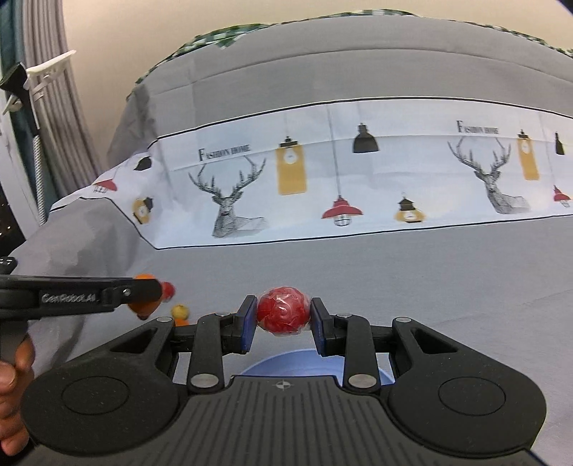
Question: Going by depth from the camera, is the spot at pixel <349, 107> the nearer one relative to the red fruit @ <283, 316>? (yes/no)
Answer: No

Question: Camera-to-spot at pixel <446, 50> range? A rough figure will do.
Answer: 17 inches, roughly.

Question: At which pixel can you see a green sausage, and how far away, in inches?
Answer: I don't see any green sausage in this image.

